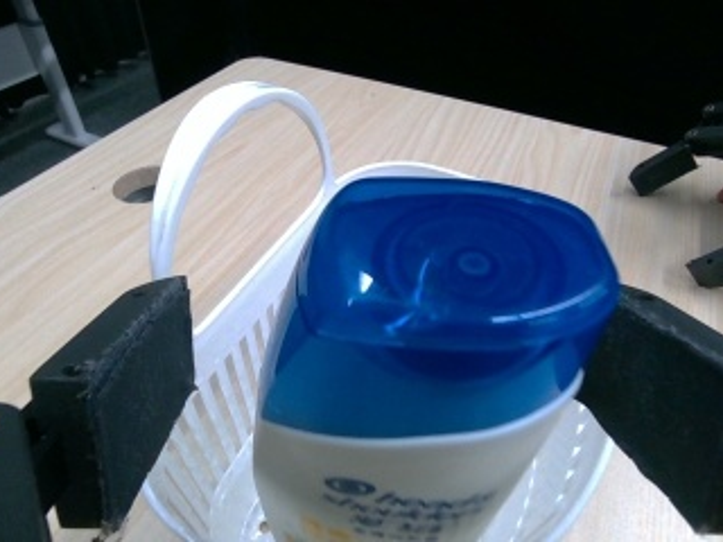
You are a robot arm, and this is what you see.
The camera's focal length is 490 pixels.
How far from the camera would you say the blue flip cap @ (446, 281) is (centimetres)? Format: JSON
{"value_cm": 6.7}
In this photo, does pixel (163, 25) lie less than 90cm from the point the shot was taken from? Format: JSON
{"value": false}
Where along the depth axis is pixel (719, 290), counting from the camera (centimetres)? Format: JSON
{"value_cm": 30.5}
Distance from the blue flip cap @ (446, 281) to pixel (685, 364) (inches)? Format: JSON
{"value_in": 1.5}
